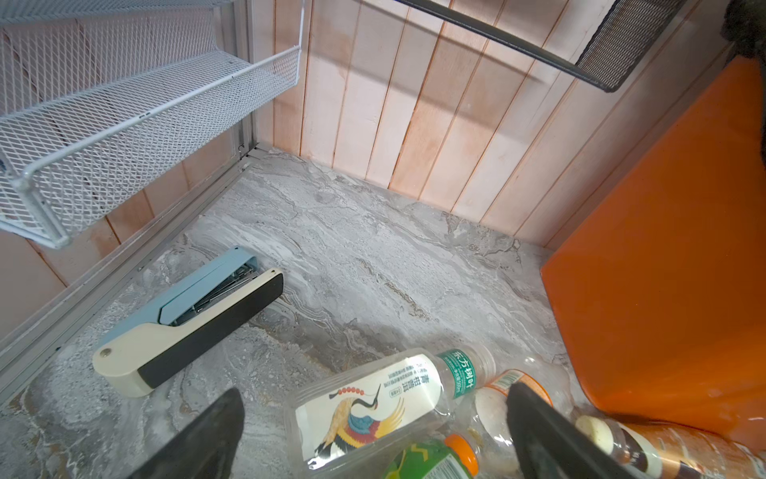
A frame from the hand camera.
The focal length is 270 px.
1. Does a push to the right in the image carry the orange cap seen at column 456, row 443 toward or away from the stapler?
Away from.
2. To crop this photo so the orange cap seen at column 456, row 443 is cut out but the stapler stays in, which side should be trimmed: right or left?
Right.
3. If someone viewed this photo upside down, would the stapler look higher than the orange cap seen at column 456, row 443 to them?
No.
